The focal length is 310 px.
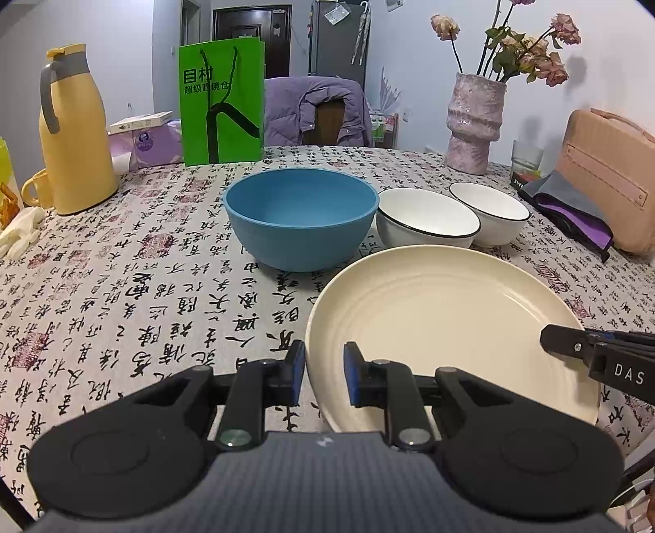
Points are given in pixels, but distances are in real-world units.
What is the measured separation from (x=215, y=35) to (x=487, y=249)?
5.152m

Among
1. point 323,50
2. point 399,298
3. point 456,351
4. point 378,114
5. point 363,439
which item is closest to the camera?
point 363,439

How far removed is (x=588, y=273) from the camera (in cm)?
33.7

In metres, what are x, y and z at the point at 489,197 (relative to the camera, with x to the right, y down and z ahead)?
(0.241, -0.110, 0.394)

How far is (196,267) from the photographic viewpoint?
0.304 metres

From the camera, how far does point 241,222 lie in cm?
24.4

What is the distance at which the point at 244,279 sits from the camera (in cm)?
29.2

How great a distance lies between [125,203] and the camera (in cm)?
42.4

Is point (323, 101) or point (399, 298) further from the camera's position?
point (323, 101)

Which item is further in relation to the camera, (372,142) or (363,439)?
(372,142)

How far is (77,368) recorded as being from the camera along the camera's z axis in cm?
18.3

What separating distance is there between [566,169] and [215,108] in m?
0.802

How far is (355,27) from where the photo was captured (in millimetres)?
2340

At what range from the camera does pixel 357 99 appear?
45.41 inches

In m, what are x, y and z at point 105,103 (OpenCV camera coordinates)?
(-2.064, -1.582, 1.980)

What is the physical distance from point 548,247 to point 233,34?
511.1 centimetres

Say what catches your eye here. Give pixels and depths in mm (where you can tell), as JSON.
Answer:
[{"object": "tablecloth", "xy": [123, 287], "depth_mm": 267}, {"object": "cream plate", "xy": [442, 327], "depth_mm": 210}, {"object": "green bag", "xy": [222, 102], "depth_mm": 532}, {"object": "blue bowl", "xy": [301, 217]}]

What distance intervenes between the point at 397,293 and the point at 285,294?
0.105m
